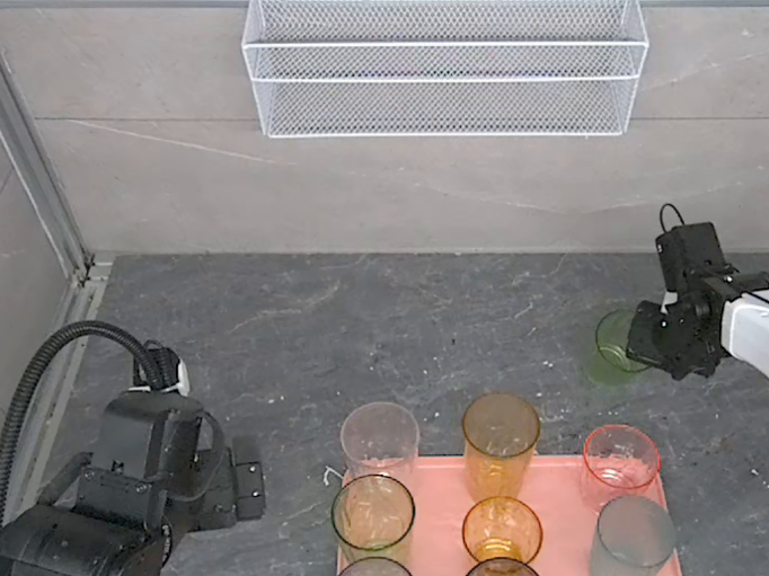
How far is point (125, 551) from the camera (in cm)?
48.9
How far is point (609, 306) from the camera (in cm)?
118.1
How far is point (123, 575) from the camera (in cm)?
47.8
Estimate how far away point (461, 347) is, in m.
1.129
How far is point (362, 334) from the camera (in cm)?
114.4
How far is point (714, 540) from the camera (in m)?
0.949
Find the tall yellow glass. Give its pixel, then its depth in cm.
(507, 430), 87.4 cm
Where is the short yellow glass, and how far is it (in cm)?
(496, 525), 91.0 cm
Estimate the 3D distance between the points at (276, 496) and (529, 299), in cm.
45.5
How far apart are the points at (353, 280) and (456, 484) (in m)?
0.372
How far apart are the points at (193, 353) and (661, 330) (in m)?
0.619
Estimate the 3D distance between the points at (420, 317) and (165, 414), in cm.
65.1
